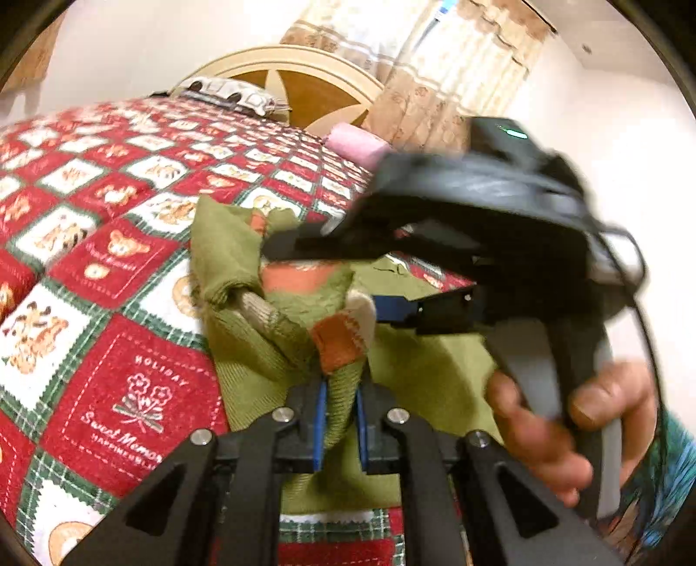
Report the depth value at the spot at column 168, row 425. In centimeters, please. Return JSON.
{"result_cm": 9.3}
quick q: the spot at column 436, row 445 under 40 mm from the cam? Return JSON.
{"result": false}
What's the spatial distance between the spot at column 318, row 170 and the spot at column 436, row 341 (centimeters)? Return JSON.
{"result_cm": 56.3}
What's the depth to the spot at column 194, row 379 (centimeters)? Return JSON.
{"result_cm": 11.9}
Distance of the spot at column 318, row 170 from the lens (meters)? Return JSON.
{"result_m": 0.632}
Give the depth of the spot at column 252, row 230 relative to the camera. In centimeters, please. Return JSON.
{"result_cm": 22.7}
